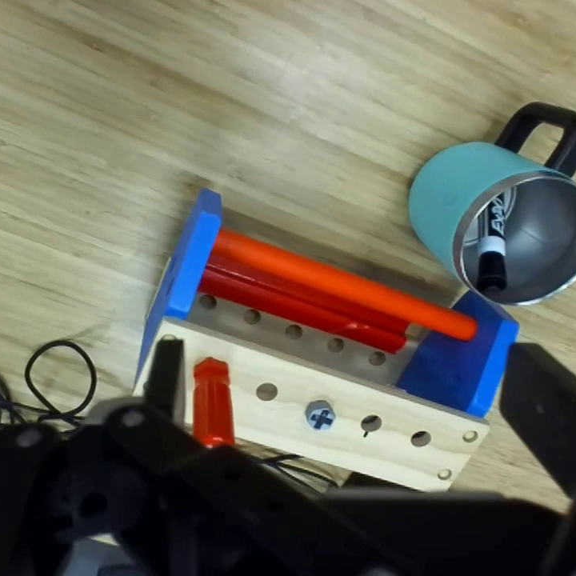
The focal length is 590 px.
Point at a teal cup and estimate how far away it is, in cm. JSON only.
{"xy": [478, 173], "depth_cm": 38.6}
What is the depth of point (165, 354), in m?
0.146
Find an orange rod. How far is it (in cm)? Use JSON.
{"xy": [236, 246], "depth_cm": 41.0}
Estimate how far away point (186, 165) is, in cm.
45.7
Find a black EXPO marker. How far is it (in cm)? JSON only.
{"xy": [492, 282], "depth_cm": 38.0}
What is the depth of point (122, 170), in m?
0.457
